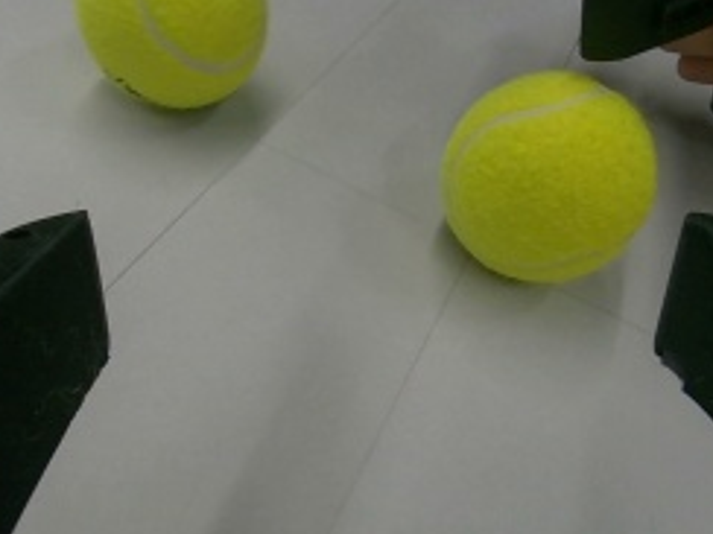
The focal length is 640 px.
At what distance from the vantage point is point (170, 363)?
17.7 centimetres

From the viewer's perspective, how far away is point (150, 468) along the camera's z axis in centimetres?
15.7

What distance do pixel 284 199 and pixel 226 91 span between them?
1.81 inches

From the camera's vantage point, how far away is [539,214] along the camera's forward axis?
0.18 metres

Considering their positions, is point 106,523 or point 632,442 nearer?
point 106,523

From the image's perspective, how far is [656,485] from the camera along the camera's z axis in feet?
0.60

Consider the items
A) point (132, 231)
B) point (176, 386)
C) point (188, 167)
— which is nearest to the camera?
point (176, 386)

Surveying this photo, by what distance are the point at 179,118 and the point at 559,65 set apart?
19.8 centimetres

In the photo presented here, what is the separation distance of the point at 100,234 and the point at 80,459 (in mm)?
76

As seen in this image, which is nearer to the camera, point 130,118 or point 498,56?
point 130,118

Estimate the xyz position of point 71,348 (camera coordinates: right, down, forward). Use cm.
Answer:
(-3.3, 1.0, 7.2)

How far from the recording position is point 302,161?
9.63 inches

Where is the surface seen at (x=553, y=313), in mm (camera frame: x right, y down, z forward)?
(68, 16, 220)

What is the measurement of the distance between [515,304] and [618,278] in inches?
1.84

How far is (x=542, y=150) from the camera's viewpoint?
18.2 cm

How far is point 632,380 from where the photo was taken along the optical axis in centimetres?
20.7

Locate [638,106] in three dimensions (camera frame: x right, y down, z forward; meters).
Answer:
(0.140, -0.079, 0.321)

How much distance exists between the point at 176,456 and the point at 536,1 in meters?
0.33

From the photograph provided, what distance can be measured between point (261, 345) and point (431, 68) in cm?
17.9

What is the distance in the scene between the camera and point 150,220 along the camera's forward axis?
21.0cm

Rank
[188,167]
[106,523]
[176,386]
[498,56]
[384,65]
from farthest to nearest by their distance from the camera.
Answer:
[498,56], [384,65], [188,167], [176,386], [106,523]

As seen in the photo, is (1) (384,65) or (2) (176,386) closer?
(2) (176,386)

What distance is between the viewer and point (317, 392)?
0.594ft
